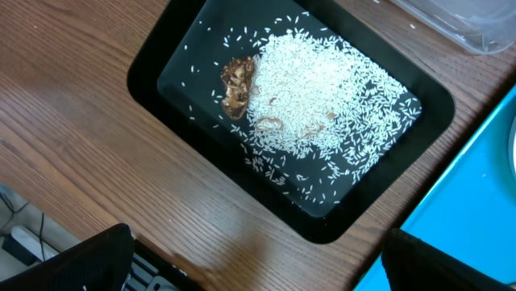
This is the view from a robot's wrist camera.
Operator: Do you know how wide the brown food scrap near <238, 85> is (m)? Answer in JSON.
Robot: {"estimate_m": 0.026}
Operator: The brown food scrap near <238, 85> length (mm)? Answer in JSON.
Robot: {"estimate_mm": 59}
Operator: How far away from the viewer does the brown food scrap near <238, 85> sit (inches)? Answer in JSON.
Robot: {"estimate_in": 10.2}
